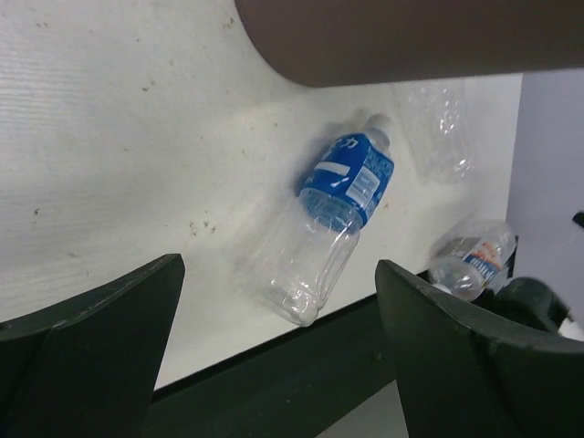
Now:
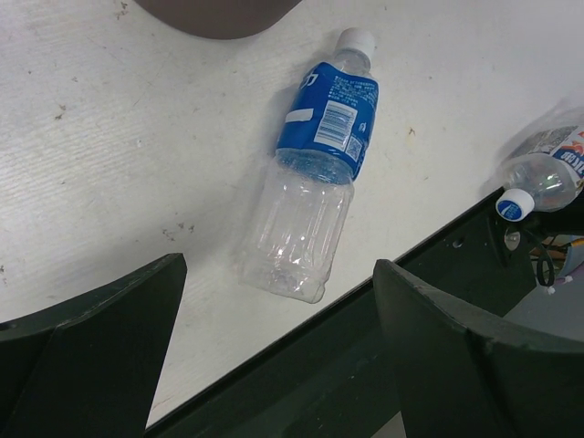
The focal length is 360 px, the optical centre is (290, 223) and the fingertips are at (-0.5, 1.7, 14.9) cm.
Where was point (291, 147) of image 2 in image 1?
[323, 191]
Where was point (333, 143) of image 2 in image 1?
[360, 201]
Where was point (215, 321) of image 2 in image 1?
[202, 320]
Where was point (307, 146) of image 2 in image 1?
[337, 195]
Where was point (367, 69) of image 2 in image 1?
[387, 151]
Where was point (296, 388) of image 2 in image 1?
[242, 401]
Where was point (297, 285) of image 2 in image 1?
[305, 306]
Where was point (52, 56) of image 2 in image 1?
[161, 35]
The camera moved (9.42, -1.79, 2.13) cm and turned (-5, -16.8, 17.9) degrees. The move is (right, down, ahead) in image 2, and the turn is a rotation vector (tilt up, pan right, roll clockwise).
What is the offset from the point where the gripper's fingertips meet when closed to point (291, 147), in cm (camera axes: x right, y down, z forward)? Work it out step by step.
Same point in image 1: (323, 191)
Lens distortion: small
With the camera's turn undone = (323, 191) rotated by (5, 16.8, -17.9) degrees = (417, 129)
Shift in x = 417 − 291 = 126 px
Pixels from centre = 417 − 290 = 127 px
Depth = (focal length × move right − pixels from centre × move ahead) / shift = (360 × 9.42 − 127 × 2.13) / 126 = (3391.2 − 270.51) / 126 = 3120.69 / 126 = 24.8 cm
Right of the camera = (x − centre x) × depth / focal length = (291 − 290) × 24.8 / 360 = 0.1 cm
Down from the camera = (y − centre y) × depth / focal length = (147 − 223) × 24.8 / 360 = -5.2 cm
Offset = (right, down, depth) − fingertips = (0.1, -5.2, 24.8) − (-0.5, 1.7, 14.9) = (0.6, -6.9, 9.9) cm
Between the fingers? no
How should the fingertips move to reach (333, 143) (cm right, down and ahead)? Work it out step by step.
Same point in image 1: (360, 201)
Lens distortion: small
With the camera's turn undone = (360, 201) rotated by (5, 16.8, -17.9) degrees = (462, 125)
Shift in x = 462 − 333 = 129 px
Pixels from centre = 462 − 290 = 172 px
Depth = (focal length × move right − pixels from centre × move ahead) / shift = (360 × 9.42 − 172 × 2.13) / 129 = (3391.2 − 366.36) / 129 = 3024.84 / 129 = 23.4 cm
Right of the camera = (x − centre x) × depth / focal length = (333 − 290) × 23.4 / 360 = 2.8 cm
Down from the camera = (y − centre y) × depth / focal length = (143 − 223) × 23.4 / 360 = -5.2 cm
Offset = (right, down, depth) − fingertips = (2.8, -5.2, 23.4) − (-0.5, 1.7, 14.9) = (3.3, -6.9, 8.5) cm
Between the fingers? no
